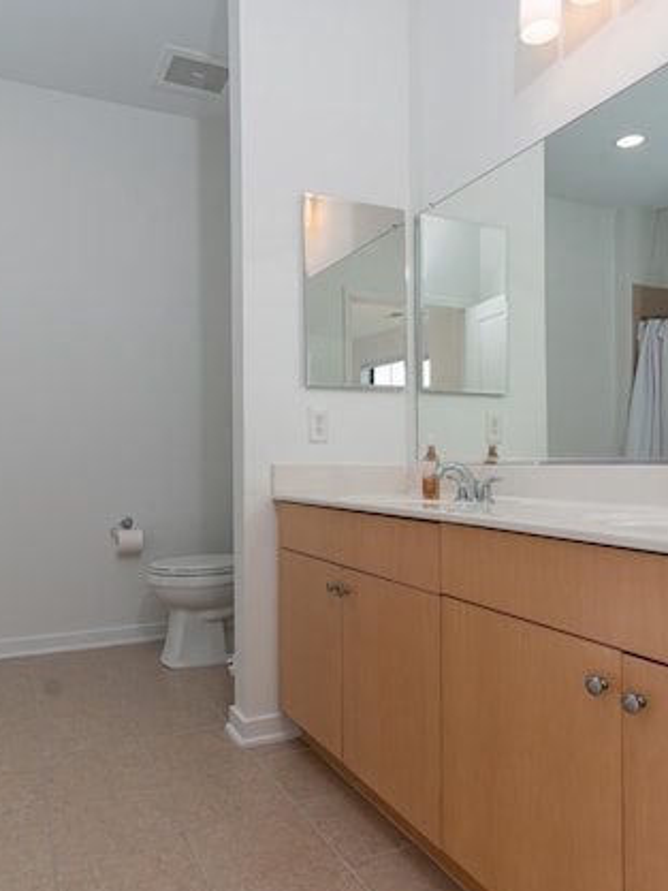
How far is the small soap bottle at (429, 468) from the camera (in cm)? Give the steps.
Opposite edges: (430, 442), (430, 500)
Actual span ≈ 18.4 cm
Apparent span = 500 - 442 = 58 px
Focal length ≈ 660 px
Depth = focal length * actual span / apparent span = 660 * 18.4 / 58 = 209.4 cm
